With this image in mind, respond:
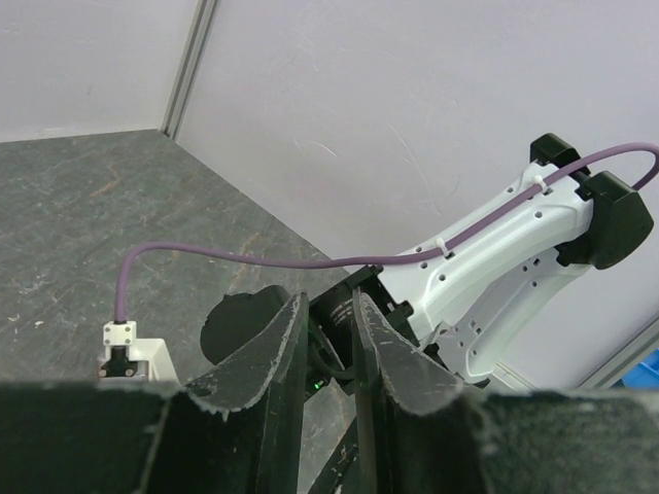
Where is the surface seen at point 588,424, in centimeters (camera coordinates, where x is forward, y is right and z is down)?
(3.1, 1.9, 1.3)

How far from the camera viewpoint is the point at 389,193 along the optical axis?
86.5 centimetres

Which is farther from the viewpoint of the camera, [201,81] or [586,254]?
[201,81]

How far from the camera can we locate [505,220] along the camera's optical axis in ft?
1.191

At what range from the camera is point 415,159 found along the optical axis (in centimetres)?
82.4

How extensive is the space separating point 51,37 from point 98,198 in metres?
0.260

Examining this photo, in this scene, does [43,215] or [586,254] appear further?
[43,215]

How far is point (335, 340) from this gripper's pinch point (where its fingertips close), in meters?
0.213

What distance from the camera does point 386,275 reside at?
1.209 feet

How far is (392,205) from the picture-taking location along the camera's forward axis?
0.869 metres

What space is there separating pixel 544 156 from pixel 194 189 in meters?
0.666

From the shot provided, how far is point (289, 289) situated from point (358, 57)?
0.441 m

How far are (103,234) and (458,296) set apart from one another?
1.750 ft

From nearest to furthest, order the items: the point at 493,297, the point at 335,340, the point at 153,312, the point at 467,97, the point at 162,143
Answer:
the point at 335,340, the point at 493,297, the point at 153,312, the point at 467,97, the point at 162,143

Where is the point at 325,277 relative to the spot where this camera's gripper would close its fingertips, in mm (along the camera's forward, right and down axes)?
(690, -7, 38)

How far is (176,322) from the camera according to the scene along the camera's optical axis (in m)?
0.596

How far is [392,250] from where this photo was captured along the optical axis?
897 mm

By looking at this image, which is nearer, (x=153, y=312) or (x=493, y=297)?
(x=493, y=297)

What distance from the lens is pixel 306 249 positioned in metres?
0.887

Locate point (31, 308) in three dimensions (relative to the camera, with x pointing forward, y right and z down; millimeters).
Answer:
(514, -344, 71)

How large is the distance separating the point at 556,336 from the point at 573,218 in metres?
0.531

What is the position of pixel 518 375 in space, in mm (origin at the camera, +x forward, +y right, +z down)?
(852, 366, 248)

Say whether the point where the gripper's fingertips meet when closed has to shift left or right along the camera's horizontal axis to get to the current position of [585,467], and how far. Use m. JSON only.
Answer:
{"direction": "right", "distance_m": 0.017}

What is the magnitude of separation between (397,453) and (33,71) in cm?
86.8

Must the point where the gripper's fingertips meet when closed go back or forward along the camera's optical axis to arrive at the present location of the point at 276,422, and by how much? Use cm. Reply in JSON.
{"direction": "back", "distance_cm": 8.0}

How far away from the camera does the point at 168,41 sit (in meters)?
0.892

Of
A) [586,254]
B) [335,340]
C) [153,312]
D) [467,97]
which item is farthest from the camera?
[467,97]
